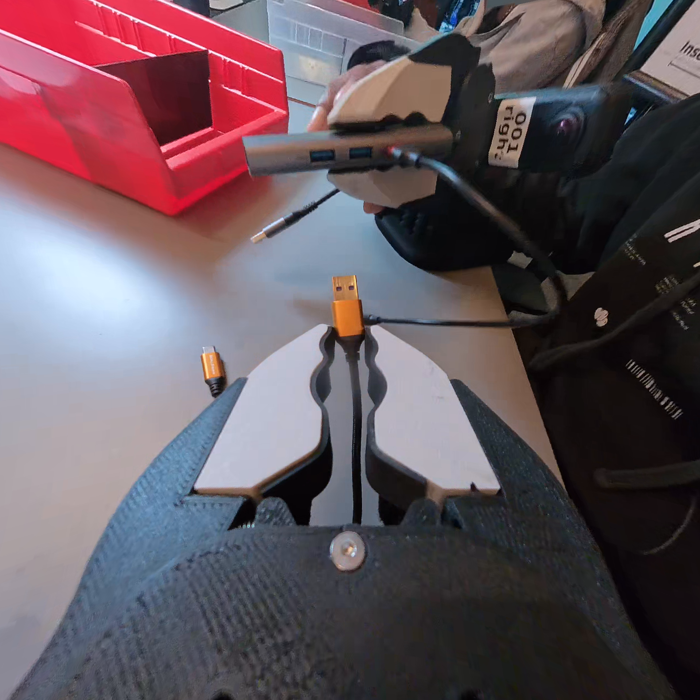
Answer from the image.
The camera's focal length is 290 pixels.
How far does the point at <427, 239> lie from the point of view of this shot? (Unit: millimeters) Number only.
329
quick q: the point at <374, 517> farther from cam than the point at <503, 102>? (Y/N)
N
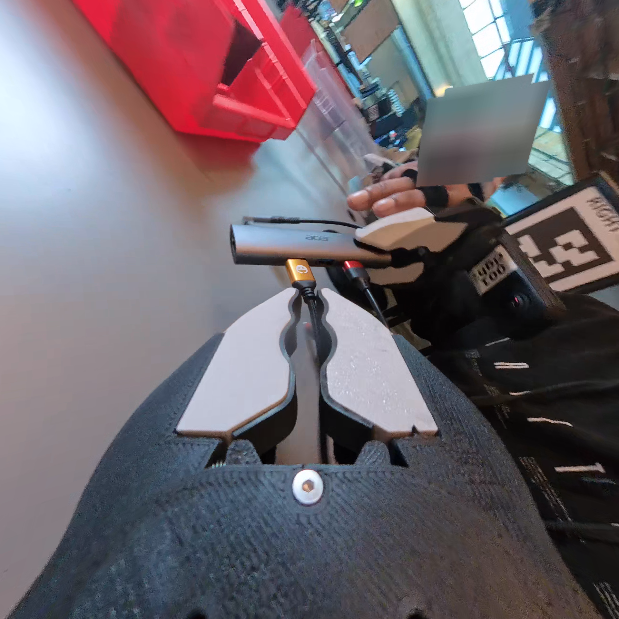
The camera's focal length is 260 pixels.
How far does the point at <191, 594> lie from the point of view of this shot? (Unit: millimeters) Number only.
38
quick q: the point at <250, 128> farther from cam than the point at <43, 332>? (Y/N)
Y
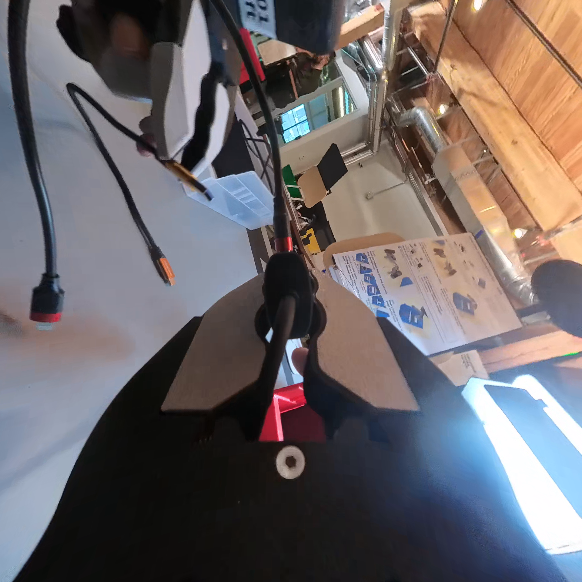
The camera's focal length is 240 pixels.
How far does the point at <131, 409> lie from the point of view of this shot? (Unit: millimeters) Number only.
63
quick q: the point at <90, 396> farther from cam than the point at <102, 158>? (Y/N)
N
